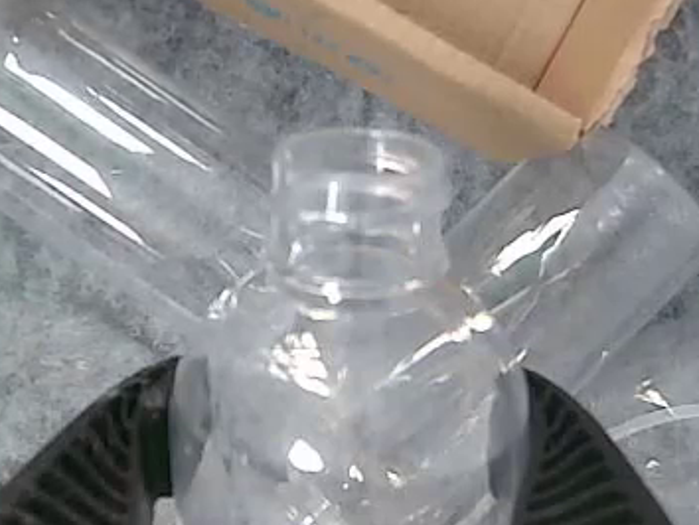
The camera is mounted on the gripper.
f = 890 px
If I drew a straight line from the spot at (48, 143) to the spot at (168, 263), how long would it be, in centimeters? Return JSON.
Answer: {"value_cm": 3.9}
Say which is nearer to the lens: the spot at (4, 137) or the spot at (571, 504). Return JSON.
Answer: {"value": "spot at (571, 504)"}
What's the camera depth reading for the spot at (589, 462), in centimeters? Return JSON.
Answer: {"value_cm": 11.3}
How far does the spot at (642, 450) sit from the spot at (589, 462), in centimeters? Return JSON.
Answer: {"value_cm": 10.8}
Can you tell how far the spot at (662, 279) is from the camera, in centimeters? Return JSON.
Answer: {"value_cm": 21.1}
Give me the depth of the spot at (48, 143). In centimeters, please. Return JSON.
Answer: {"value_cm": 20.0}
